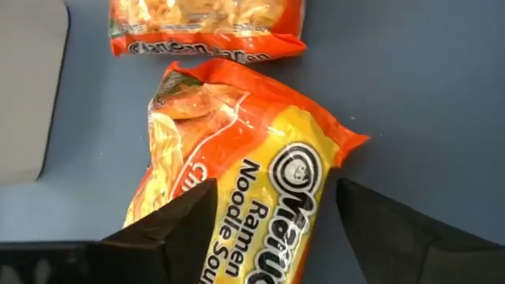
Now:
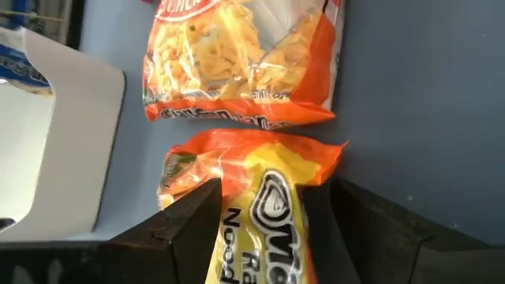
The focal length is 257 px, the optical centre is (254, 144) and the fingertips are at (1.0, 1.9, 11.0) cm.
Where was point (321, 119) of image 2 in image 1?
[294, 51]
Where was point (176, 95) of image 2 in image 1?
[152, 27]
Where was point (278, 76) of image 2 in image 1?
[261, 12]
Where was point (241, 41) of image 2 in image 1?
out of view
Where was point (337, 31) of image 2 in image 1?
out of view
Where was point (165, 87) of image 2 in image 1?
[138, 19]
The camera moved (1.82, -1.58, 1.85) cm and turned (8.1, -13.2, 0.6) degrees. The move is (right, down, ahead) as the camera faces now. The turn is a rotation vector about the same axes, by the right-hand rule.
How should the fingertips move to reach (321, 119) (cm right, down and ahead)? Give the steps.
In image 1: (294, 51)
Lens distortion: small
Without the rotation = (294, 51) rotated by (-8.1, 13.2, -0.6) degrees = (354, 85)
Shift in y = 85 − 119 = -34 px
Pixels from centre = 85 − 144 = -59 px
Depth = (focal length × move down − pixels from centre × move ahead) ÷ shift = (257 × (-1.58) − (-59) × 1.85) ÷ (-34) = (-406.06 − (-109.15)) ÷ (-34) = -296.91 ÷ (-34) = 8.7 cm
Right of the camera = (x − centre x) × depth ÷ focal length = (321 − 254) × 8.7 ÷ 257 = 2.3 cm
Down from the camera = (y − centre y) × depth ÷ focal length = (119 − 144) × 8.7 ÷ 257 = -0.8 cm
From the fingertips = (right, down, depth) − fingertips = (2.3, -0.8, 8.7) − (1.0, 1.9, 11.0) = (1.3, -2.7, -2.3) cm
Between the fingers? no
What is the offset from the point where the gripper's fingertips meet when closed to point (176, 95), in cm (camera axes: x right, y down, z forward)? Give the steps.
In image 1: (152, 27)
Lens distortion: small
Without the rotation = (152, 27) rotated by (-8.1, 13.2, -0.6) degrees = (218, 75)
Shift in x = 218 − 176 = 42 px
Pixels from centre = 218 − 254 = -36 px
Depth = (focal length × move right − pixels from centre × move ahead) ÷ shift = (257 × 1.82 − (-36) × 1.85) ÷ 42 = (467.74 − (-66.6)) ÷ 42 = 534.34 ÷ 42 = 12.7 cm
Right of the camera = (x − centre x) × depth ÷ focal length = (176 − 254) × 12.7 ÷ 257 = -3.9 cm
Down from the camera = (y − centre y) × depth ÷ focal length = (95 − 144) × 12.7 ÷ 257 = -2.4 cm
From the fingertips = (right, down, depth) − fingertips = (-3.9, -2.4, 12.7) − (1.0, 1.9, 11.0) = (-4.9, -4.3, 1.7) cm
Between the fingers? no
